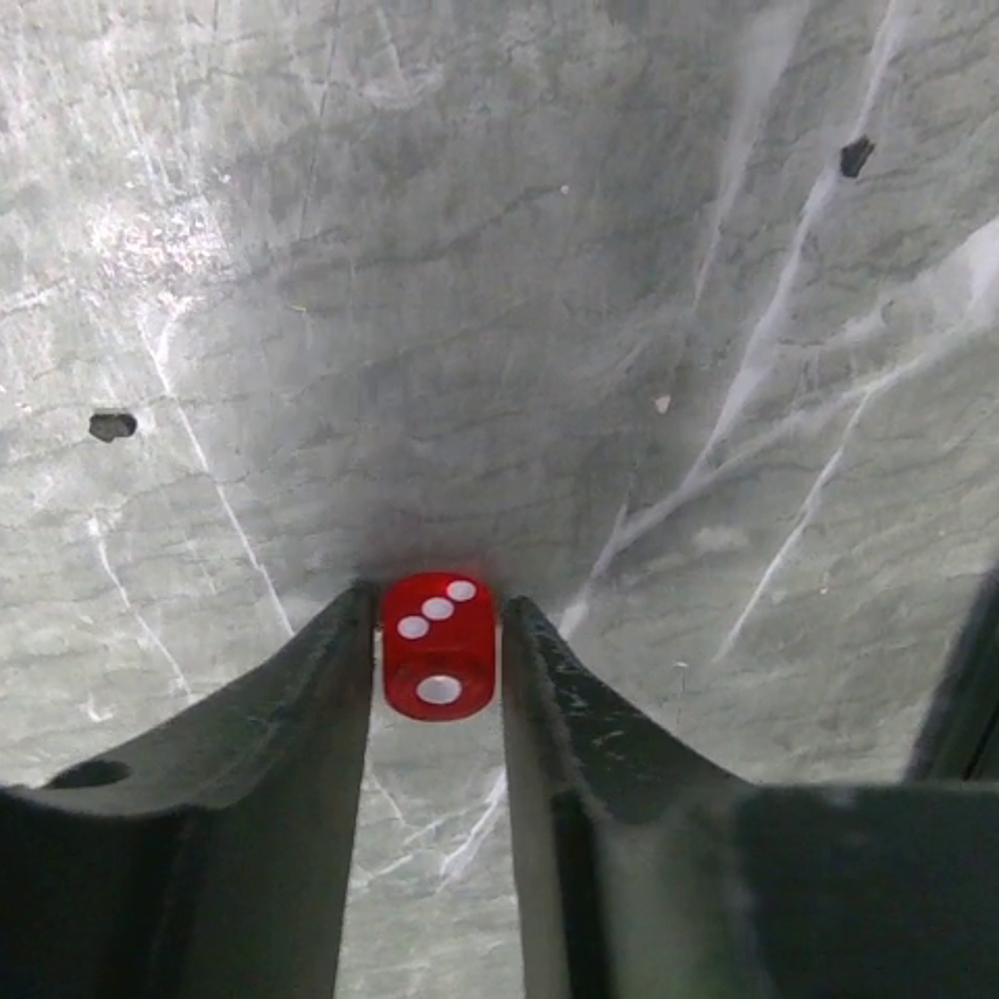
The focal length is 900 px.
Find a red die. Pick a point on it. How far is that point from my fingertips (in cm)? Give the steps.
Where the fingertips would meet: at (437, 610), depth ≈ 14.9 cm
Red die: at (436, 608), depth ≈ 14.3 cm
Forward = object depth - fingertip depth = 14.3 - 14.9 = -0.6 cm
Right of the fingertips ≈ 0.0 cm
Down from the fingertips ≈ -0.1 cm
Straight-line distance = √(forward² + right² + down²) = √((-0.6)² + 0.0² + (-0.1)²) = 0.6 cm
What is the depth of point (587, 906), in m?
0.051
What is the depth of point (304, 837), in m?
0.088
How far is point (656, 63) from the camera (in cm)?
10.1
